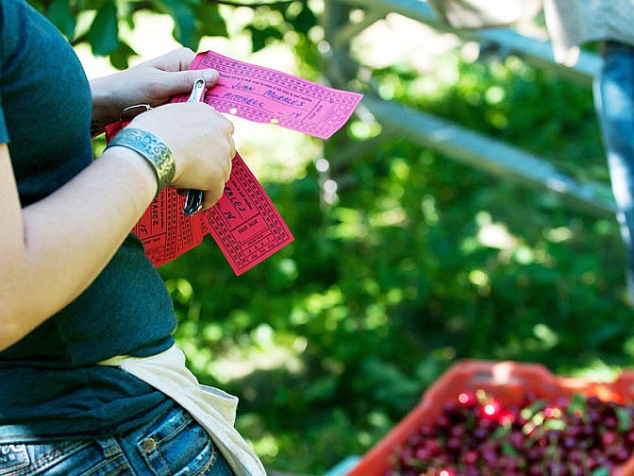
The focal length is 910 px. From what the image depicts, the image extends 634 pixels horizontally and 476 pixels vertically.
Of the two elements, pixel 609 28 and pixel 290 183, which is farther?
pixel 290 183

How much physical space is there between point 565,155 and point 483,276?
125 centimetres

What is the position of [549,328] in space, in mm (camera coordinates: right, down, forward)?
(918, 356, 3588)

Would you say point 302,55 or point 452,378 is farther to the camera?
point 302,55

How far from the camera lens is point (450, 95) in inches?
200

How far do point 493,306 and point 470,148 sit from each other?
2.59 ft

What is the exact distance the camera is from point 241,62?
42.1 inches

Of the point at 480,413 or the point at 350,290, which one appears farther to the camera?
the point at 350,290

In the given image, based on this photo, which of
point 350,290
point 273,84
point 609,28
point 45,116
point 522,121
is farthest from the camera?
point 522,121

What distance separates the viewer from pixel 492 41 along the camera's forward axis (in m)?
2.91

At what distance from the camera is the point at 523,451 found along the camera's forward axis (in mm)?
2513

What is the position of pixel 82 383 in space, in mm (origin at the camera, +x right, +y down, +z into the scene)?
(-225, 140, 866)

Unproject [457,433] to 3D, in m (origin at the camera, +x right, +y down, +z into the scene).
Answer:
(0.40, 0.56, 2.60)

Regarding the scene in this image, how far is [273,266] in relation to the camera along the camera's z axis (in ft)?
12.3

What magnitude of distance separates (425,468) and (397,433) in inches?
5.5

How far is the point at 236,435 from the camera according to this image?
3.22 feet

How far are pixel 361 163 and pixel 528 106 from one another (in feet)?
4.23

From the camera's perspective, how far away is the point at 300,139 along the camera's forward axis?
4.38 m

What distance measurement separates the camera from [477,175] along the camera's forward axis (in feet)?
14.8

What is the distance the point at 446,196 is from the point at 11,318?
3752mm

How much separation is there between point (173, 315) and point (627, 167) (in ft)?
4.90

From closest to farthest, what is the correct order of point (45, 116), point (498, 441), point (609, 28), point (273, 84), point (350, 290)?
point (45, 116), point (273, 84), point (609, 28), point (498, 441), point (350, 290)

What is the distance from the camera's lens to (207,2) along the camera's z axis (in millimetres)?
2061
